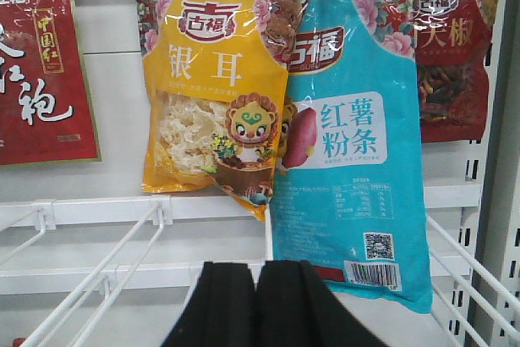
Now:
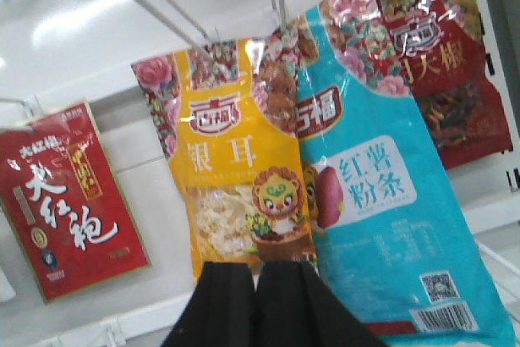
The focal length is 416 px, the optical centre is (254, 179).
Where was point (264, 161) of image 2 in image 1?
[247, 84]
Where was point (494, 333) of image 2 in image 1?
[413, 297]
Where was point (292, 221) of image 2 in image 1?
[258, 152]
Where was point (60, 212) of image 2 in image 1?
[11, 78]
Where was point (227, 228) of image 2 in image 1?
[190, 143]
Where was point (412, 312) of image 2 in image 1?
[346, 263]
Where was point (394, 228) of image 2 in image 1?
[355, 183]
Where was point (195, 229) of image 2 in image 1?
[156, 136]
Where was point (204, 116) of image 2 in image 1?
[195, 19]
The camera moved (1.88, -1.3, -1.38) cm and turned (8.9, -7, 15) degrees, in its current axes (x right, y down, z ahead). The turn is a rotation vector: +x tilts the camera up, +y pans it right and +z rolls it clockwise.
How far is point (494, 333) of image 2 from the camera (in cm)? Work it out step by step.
Match in image 1: (413, 297)
Lens distortion: small
Corrected for the turn = (413, 297) rotated by (-8.9, 7, -15) degrees = (522, 321)
Shift in x = 522 - 494 = 28 px
Pixels from centre = 522 - 254 = 268 px
Depth = (focal length × move right - pixels from centre × move ahead) / shift = (416 × 1.88 - 268 × (-1.38)) / 28 = (782.08 - (-369.84)) / 28 = 1151.92 / 28 = 41.1 cm
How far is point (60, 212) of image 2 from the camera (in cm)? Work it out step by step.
Match in image 1: (11, 78)
Lens distortion: small
Corrected for the turn = (11, 78) rotated by (-8.9, 7, -15) degrees = (69, 202)
Shift in y = 202 - 212 = -10 px
Pixels from centre = 202 - 179 = 23 px
Depth = (focal length × move down - pixels from centre × move ahead) / shift = (416 × (-1.3) - 23 × (-1.38)) / (-10) = (-540.8 - (-31.74)) / (-10) = -509.06 / (-10) = 50.9 cm
